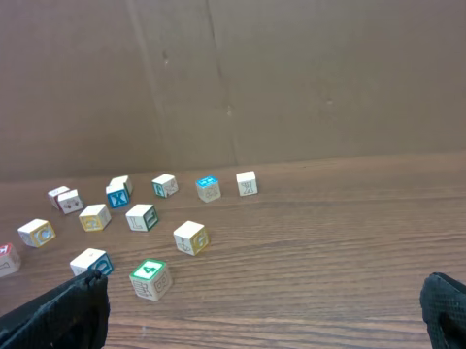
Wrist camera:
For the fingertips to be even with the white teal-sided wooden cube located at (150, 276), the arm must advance 0.186 meters.
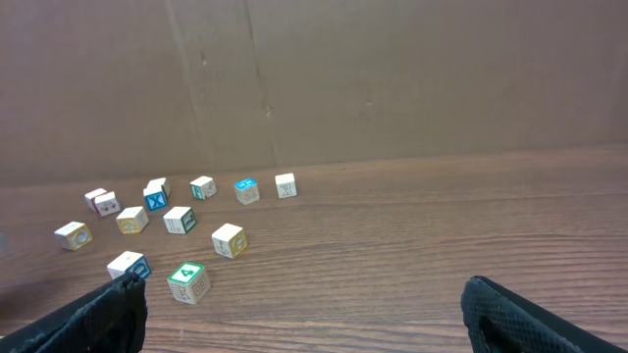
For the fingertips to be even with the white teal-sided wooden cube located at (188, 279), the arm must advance 0.186 meters.
